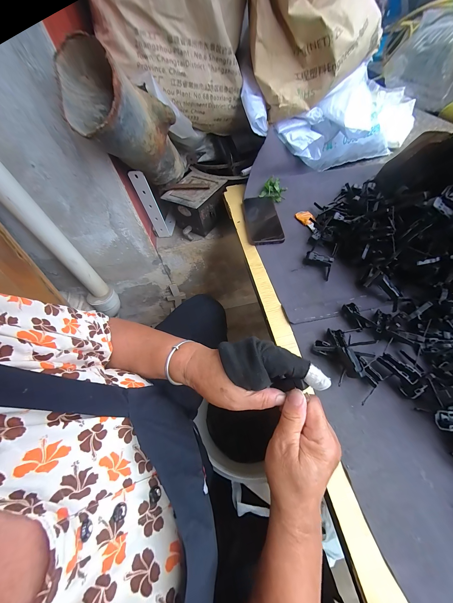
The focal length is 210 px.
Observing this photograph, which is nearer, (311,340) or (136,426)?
(136,426)

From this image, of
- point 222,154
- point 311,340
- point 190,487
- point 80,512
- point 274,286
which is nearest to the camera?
point 80,512

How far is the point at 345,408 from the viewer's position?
0.288 m

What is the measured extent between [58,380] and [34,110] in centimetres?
46.1

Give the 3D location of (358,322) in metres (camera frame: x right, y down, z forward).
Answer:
(0.212, 0.034, 0.342)

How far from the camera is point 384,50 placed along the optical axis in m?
1.403

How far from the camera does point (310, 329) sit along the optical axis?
0.353m

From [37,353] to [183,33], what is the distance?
57.5 centimetres

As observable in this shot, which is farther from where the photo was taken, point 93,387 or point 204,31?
point 204,31

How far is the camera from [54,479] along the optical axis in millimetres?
159

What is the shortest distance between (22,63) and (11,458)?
0.522 meters

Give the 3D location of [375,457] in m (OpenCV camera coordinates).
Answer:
(0.181, 0.189, 0.258)

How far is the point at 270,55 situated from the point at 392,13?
2040 millimetres

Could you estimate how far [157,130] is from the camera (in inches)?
16.43

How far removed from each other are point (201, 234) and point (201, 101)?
0.301 metres

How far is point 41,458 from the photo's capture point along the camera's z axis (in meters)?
0.158

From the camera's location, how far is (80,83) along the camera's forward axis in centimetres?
33.1

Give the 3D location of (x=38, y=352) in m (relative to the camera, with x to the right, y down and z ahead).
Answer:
(-0.174, 0.048, 0.197)

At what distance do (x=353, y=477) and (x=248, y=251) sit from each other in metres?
0.394

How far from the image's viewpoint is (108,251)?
1.965 feet

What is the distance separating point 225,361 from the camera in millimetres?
226

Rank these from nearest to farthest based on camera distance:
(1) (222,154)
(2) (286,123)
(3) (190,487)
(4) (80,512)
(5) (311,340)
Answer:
(4) (80,512) → (3) (190,487) → (5) (311,340) → (2) (286,123) → (1) (222,154)

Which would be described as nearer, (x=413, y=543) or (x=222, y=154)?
(x=413, y=543)
